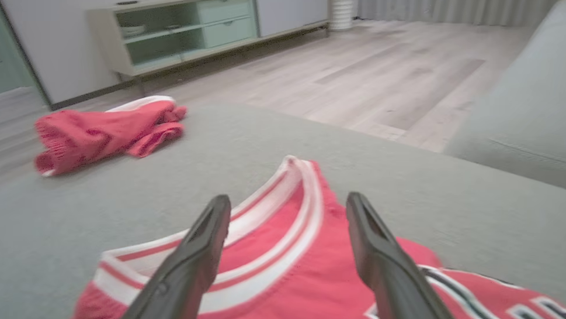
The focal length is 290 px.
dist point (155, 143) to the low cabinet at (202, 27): 71.5 inches
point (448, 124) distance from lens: 45.5 inches
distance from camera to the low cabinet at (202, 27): 76.9 inches
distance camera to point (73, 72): 70.8 inches
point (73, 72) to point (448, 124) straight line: 82.5 inches
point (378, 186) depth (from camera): 10.5 inches
